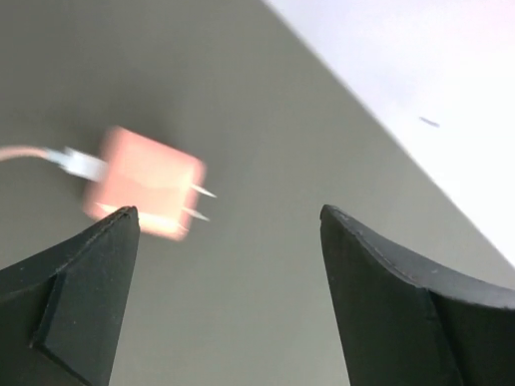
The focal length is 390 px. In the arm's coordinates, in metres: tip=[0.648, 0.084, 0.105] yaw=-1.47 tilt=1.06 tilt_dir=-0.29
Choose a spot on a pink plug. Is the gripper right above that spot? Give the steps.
Pink plug: pixel (146, 183)
Where the gripper would land: (178, 210)
Gap right in the picture ≈ -0.017 m
Gap up in the picture ≈ 0.013 m
Picture right, in the arm's axes = (cos(yaw), sin(yaw)) = (cos(-1.47), sin(-1.47)) = (0.101, -0.995)
Picture up, in the arm's axes = (-sin(yaw), cos(yaw)) = (0.995, 0.101)
Move = gap right × picture right + gap up × picture up = -0.017 × (0.101, -0.995) + 0.013 × (0.995, 0.101) = (0.011, 0.018) m
Target = tip + move = (0.648, 0.084) + (0.011, 0.018) = (0.659, 0.102) m
Length of the move = √(0.011² + 0.018²) = 0.021 m
Lined up (within 0.02 m)? 0.021 ≥ 0.02, so no
